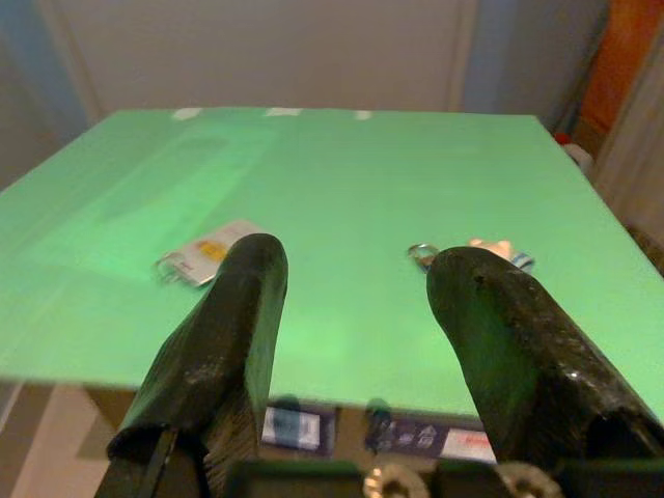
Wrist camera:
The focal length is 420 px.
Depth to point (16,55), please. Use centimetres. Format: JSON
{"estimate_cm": 87.4}
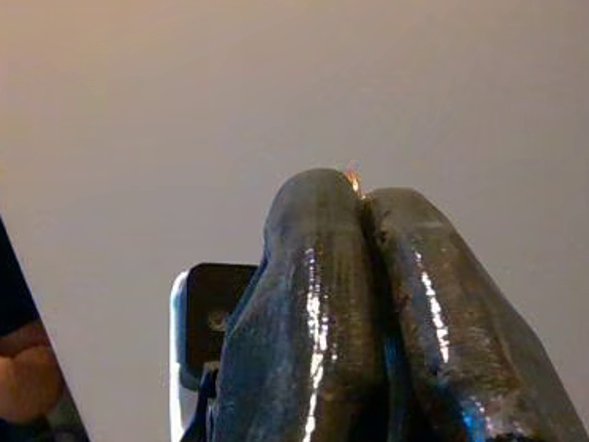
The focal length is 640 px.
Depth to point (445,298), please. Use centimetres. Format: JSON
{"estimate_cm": 6.6}
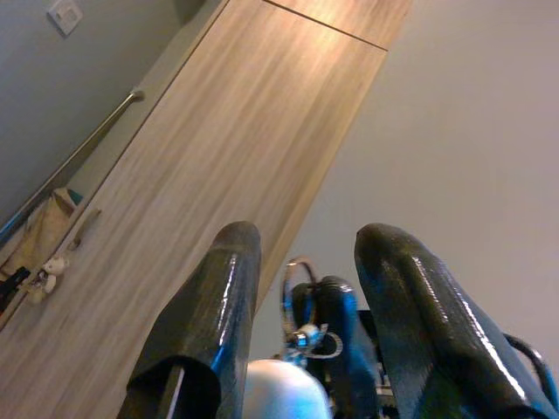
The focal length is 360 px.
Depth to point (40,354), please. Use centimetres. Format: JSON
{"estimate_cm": 77.5}
